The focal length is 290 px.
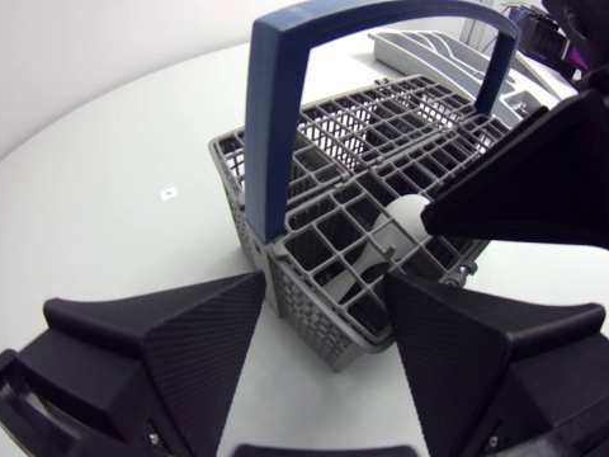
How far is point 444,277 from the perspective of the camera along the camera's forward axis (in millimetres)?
114

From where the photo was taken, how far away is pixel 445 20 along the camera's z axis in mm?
869

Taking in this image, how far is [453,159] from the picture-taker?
0.169 metres

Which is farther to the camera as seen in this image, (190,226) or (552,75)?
(552,75)

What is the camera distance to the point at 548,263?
9.87 inches

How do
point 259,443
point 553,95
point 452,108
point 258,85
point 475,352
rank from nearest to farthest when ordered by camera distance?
1. point 475,352
2. point 258,85
3. point 259,443
4. point 452,108
5. point 553,95

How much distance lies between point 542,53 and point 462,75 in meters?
0.976

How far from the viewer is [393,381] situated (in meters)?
0.194

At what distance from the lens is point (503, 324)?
0.045m

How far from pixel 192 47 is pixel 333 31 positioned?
0.607 m

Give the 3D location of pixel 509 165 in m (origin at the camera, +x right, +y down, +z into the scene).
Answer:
(0.067, -0.019, 0.075)

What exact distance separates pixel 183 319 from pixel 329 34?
0.262ft

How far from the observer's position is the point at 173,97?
412 mm

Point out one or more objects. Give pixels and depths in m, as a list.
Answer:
- arched blue handle [279,127]: 0.081 m

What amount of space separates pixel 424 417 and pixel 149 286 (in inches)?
9.45

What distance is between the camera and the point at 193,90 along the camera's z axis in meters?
0.423

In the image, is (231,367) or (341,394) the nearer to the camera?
(231,367)

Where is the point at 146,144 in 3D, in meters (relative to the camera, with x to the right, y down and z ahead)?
(-0.220, -0.111, 0.341)
